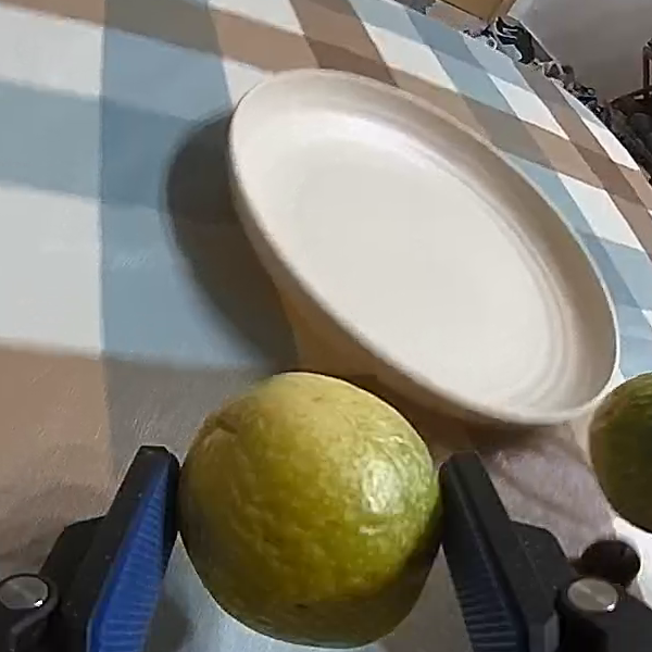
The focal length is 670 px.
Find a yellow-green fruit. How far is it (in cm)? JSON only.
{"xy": [310, 490], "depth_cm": 10.2}
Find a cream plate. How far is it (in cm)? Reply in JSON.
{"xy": [381, 215], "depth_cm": 30.0}
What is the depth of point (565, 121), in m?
0.572
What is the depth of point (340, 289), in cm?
25.4
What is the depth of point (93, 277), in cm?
20.6
